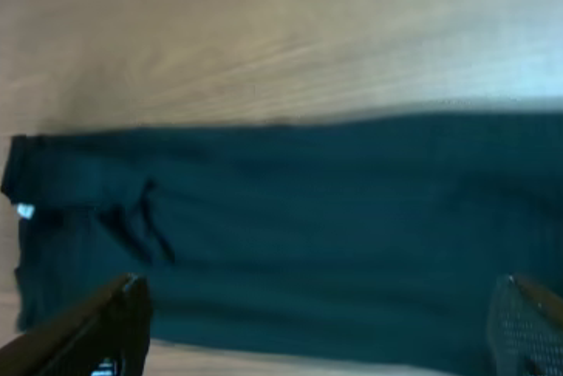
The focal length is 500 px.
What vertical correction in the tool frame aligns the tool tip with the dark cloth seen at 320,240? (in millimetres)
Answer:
222 millimetres down
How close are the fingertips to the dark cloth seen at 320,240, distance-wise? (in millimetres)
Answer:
370 millimetres
